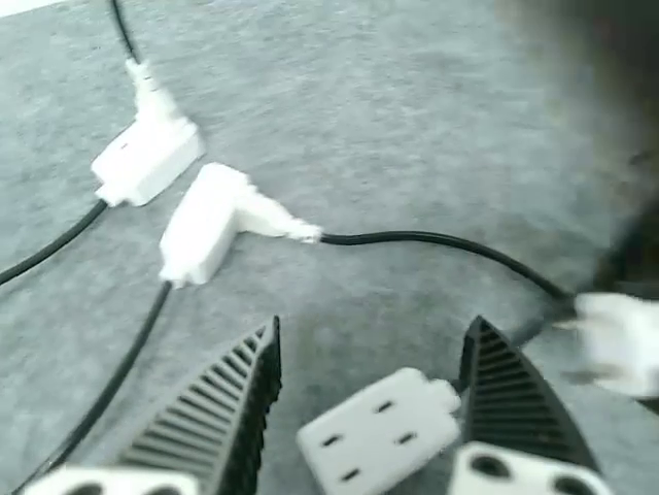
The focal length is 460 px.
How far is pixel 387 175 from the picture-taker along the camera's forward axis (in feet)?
0.791

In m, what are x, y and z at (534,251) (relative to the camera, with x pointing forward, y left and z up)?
(0.213, -0.095, -0.001)

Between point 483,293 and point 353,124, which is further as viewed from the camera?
point 353,124

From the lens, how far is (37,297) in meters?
0.211

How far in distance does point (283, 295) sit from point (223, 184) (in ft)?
0.183

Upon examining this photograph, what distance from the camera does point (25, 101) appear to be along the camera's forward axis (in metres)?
0.284

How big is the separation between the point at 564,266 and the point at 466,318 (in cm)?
5.3

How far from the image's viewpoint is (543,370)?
185 mm

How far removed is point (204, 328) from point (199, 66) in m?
0.179

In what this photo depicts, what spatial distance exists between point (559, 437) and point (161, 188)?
0.698 feet

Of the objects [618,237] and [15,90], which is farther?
[15,90]

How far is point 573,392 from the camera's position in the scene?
180 mm

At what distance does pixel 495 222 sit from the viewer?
8.76 inches

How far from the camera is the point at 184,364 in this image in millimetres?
191

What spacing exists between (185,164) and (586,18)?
0.273 metres

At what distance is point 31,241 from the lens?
0.751 feet

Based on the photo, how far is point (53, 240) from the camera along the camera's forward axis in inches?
8.99

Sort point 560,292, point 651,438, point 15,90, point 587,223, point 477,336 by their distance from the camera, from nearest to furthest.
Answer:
point 477,336, point 651,438, point 560,292, point 587,223, point 15,90

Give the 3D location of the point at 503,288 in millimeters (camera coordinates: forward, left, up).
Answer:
(204, -77, -17)

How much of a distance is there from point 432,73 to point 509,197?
9.9cm

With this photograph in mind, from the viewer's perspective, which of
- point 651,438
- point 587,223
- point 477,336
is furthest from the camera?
point 587,223

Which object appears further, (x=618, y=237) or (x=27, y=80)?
(x=27, y=80)

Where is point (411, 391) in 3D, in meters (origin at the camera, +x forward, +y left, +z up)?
(0.164, -0.030, -0.050)
